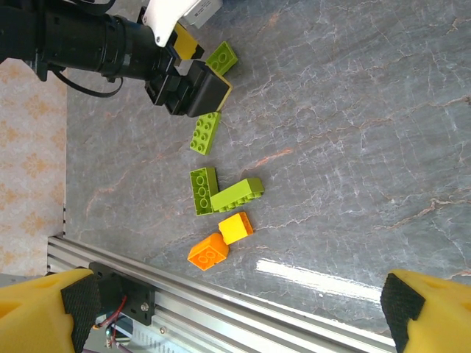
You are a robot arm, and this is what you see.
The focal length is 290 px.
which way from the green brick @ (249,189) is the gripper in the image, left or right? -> left
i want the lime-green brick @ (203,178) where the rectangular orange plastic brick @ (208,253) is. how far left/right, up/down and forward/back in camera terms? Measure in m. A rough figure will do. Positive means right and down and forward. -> [0.01, 0.10, -0.01]
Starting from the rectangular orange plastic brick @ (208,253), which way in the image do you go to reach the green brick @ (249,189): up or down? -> up
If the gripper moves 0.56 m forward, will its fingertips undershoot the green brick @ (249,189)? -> no
